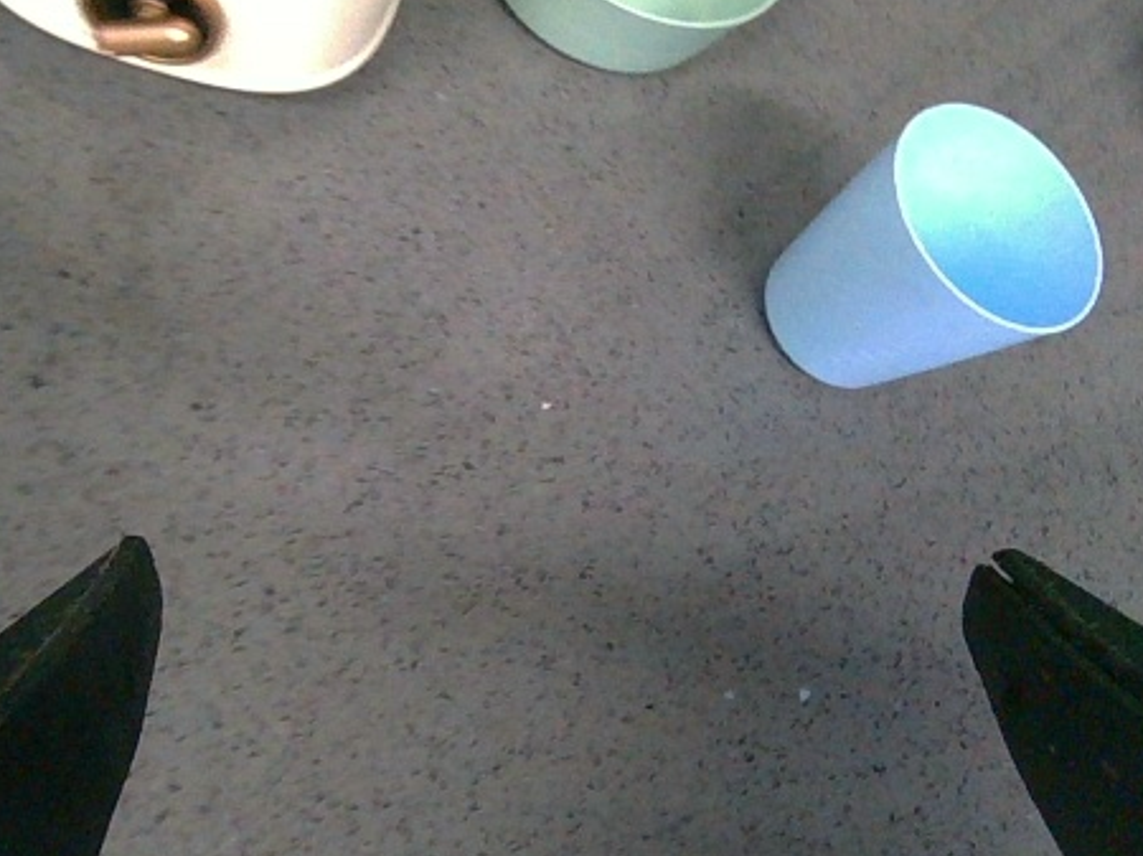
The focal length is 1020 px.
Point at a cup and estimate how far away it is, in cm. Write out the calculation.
Location: (958, 250)
Edges: (831, 385), (1055, 160)
Size in pixels = sqrt((1055 - 831)^2 + (385 - 160)^2) = 317 px
True size ≈ 10.0 cm
Depth = focal length * true size / size in pixels = 1020 * 10.0 / 317 = 32.2 cm
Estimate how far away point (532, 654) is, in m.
0.289
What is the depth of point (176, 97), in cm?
31.8
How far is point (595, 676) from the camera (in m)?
0.293
